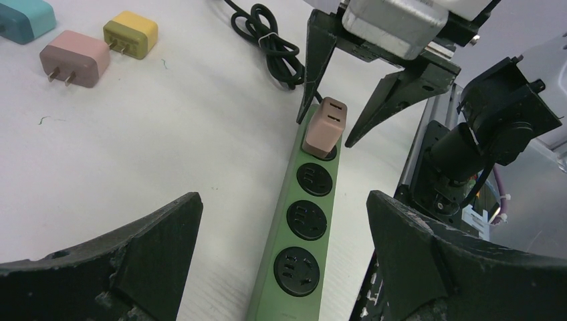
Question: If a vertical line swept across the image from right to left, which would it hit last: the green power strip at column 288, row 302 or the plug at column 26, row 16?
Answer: the plug

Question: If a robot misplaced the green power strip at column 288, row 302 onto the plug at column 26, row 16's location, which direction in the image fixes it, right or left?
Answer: right

